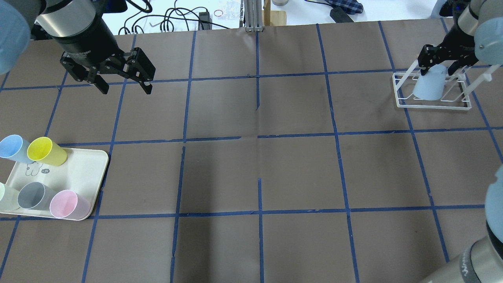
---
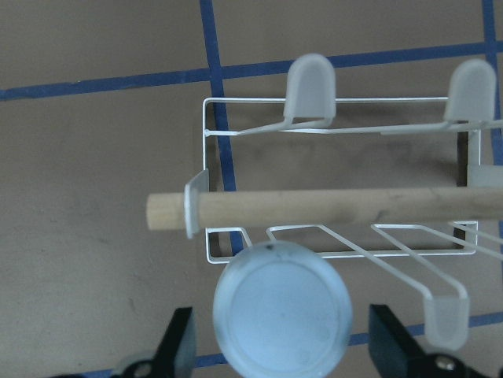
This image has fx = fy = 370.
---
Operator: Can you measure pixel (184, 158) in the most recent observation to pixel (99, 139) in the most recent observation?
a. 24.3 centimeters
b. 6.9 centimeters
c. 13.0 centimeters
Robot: b
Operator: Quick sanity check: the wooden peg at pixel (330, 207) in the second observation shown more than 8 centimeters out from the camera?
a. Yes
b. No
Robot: a
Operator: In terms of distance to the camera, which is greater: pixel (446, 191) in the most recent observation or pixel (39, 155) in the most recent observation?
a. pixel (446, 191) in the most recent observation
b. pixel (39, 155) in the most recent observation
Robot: b
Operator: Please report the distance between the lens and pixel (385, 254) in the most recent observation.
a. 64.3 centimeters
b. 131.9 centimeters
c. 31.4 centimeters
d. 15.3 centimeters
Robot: c
